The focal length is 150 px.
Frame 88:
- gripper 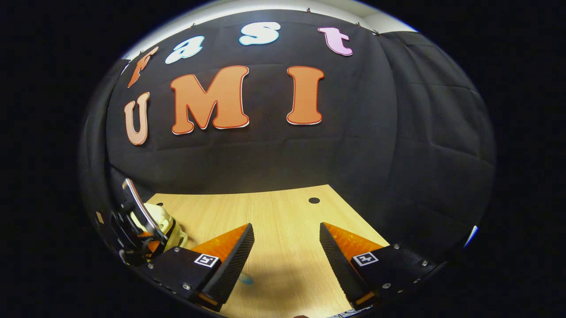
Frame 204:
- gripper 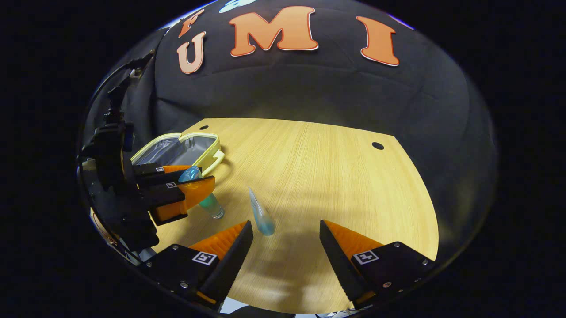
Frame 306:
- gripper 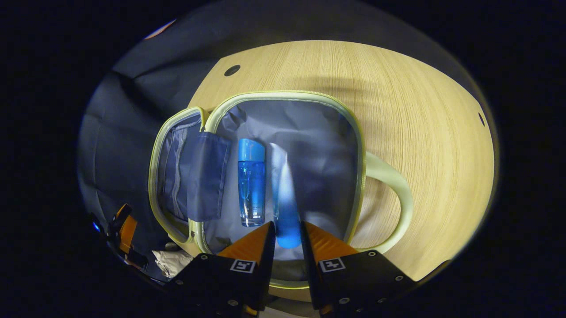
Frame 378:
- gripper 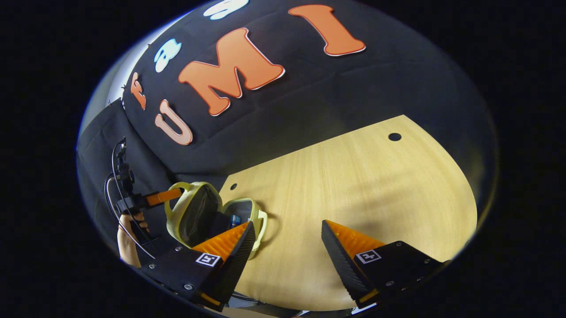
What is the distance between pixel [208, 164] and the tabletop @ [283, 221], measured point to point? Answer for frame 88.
roughly 433 millimetres
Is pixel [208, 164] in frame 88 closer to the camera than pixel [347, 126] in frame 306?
nope
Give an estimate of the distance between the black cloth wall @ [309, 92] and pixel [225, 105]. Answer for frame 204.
roughly 441 millimetres
